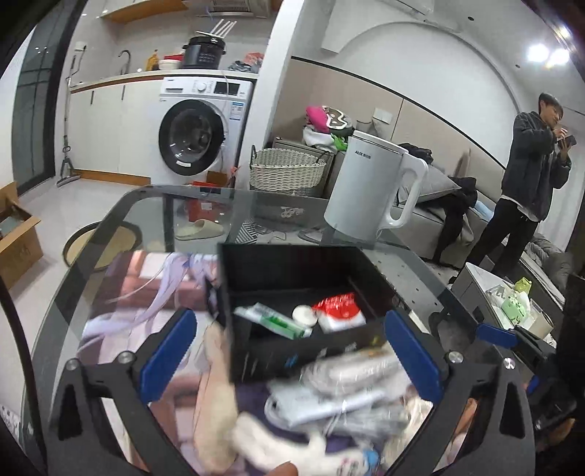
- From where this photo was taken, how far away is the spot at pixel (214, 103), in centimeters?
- 108.8 cm from the camera.
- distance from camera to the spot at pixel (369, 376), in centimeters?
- Around 14.2 cm.
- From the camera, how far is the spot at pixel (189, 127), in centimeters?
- The spot at pixel (189, 127) sits about 122.7 cm away.
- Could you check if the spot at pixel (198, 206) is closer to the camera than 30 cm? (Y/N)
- N
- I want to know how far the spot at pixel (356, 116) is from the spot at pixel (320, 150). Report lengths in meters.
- The distance is about 0.596 m.
